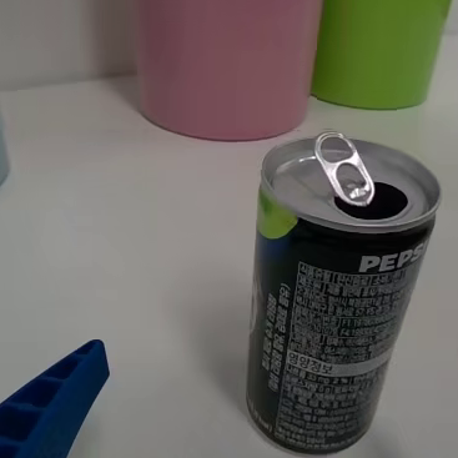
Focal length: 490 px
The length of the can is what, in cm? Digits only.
11.4
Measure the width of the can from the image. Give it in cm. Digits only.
4.8
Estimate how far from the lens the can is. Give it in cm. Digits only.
13.7
